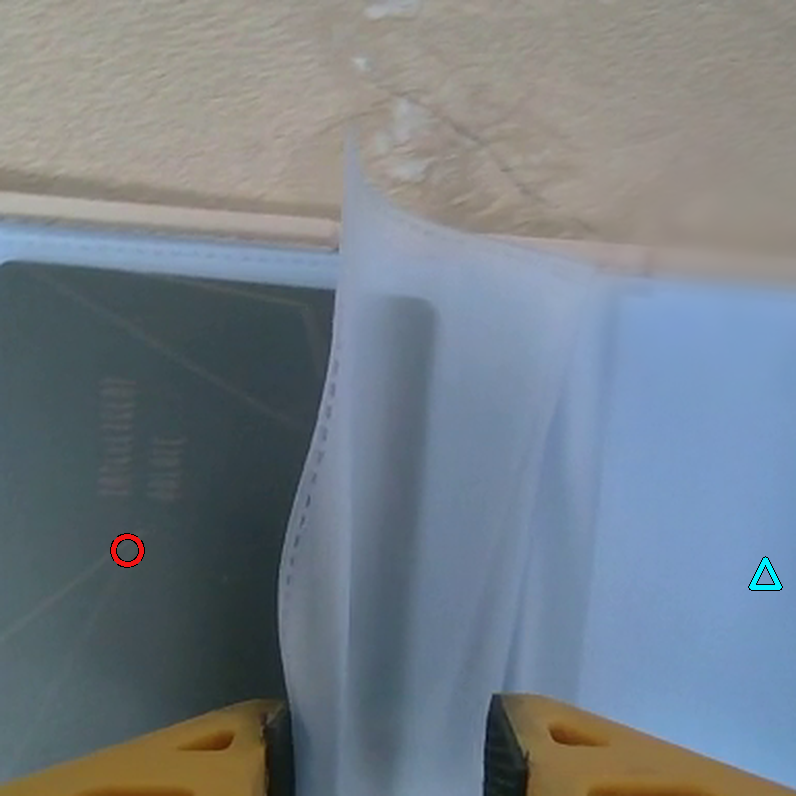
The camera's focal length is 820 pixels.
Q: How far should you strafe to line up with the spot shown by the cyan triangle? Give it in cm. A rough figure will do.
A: right: 6
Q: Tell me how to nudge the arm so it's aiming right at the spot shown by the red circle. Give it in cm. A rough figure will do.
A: left: 4, up: 1
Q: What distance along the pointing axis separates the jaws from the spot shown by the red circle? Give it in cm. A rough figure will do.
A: 2
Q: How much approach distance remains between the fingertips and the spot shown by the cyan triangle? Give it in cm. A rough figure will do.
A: 3
